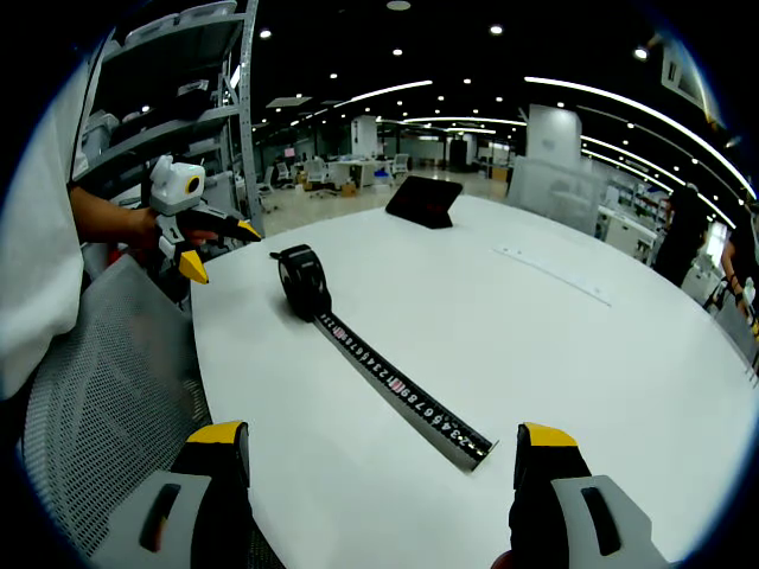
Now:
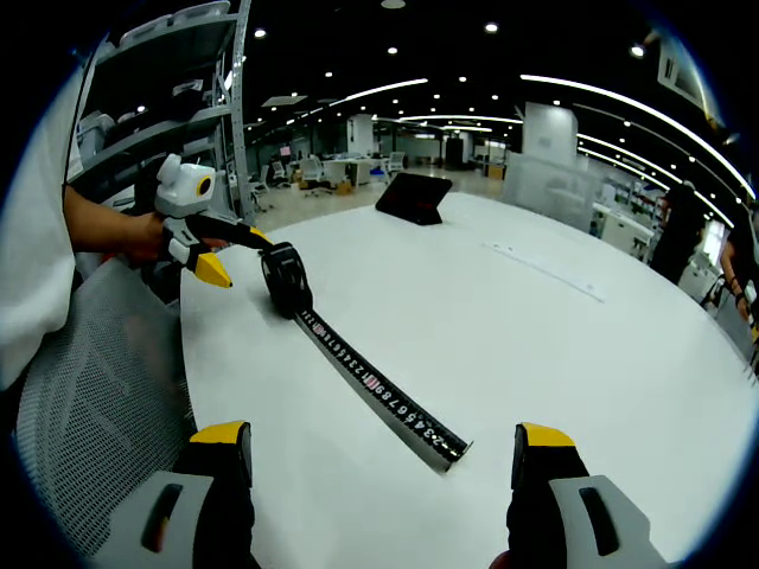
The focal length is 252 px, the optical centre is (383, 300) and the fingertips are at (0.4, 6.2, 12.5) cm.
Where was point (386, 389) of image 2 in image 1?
[411, 392]
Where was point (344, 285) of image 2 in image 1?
[356, 287]
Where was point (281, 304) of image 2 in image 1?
[298, 306]
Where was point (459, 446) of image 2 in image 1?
[484, 445]
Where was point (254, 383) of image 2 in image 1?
[273, 386]
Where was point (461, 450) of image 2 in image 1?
[486, 449]
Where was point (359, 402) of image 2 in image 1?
[382, 404]
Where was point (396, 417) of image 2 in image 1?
[423, 419]
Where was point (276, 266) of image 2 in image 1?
[296, 268]
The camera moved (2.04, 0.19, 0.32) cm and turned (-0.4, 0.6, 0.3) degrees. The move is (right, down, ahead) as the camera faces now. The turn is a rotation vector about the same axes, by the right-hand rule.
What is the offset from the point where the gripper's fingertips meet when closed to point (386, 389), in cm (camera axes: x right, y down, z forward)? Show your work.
In image 1: (411, 392)
Lens distortion: too large to triangulate
Estimated depth ≈ 21.2 cm
Right of the camera ≈ 0.2 cm
Down from the camera ≈ 7.8 cm
From the fingertips = (right, down, depth) - fingertips = (0.2, 7.8, 21.2) - (0.4, 6.2, 12.5) = (-0.2, 1.6, 8.7) cm
Between the fingers? no
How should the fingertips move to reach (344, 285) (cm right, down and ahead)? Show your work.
In image 1: (356, 287)
Lens distortion: small
With the camera's turn undone = (356, 287) rotated by (0.4, -0.6, -0.3) degrees = (353, 285)
Disparity in x = 353 - 344 = 9 px, too small to triangulate
Estimated depth ≈ 37.3 cm
Right of the camera ≈ -5.8 cm
Down from the camera ≈ -2.4 cm
From the fingertips = (right, down, depth) - fingertips = (-5.8, -2.4, 37.3) - (0.4, 6.2, 12.5) = (-6.2, -8.6, 24.8) cm
Between the fingers? no
